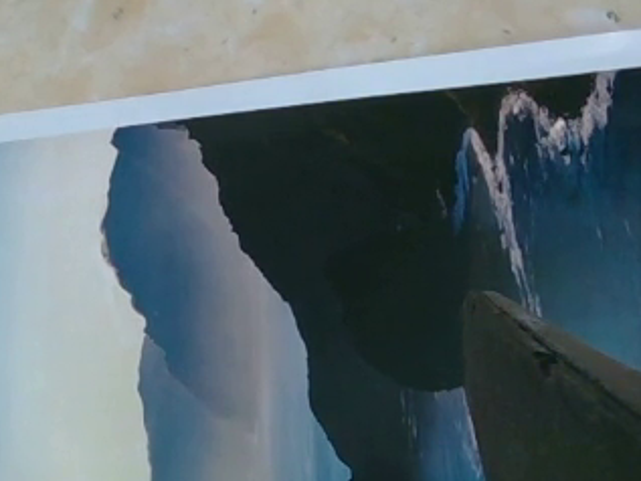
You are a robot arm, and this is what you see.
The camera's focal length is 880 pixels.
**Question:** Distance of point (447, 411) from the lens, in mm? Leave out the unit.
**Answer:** 344

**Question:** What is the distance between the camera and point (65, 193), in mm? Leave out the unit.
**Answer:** 384

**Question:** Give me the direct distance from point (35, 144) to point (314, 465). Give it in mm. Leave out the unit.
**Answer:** 191

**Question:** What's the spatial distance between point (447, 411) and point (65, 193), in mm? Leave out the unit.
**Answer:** 188

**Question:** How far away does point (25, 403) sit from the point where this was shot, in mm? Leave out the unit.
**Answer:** 356

